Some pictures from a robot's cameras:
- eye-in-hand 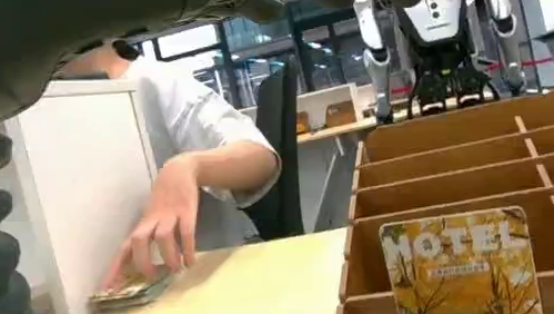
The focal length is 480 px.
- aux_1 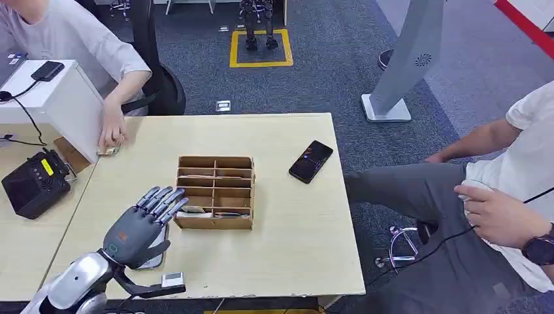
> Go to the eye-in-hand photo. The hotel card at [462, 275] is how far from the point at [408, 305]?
My estimate is 2.4 cm.
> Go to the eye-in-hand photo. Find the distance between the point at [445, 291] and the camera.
Maybe 17.3 cm.
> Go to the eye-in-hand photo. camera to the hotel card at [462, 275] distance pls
Depth: 16.9 cm.
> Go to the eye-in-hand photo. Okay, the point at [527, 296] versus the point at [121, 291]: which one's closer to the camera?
The point at [527, 296] is closer to the camera.
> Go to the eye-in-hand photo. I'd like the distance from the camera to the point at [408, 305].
Its depth is about 17.9 cm.
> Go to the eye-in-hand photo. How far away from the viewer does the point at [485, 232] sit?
The point at [485, 232] sits about 16.3 cm away.
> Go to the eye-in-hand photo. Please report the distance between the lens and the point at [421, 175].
It's roughly 26.4 cm from the lens.
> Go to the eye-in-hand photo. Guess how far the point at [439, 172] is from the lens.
26.1 cm.
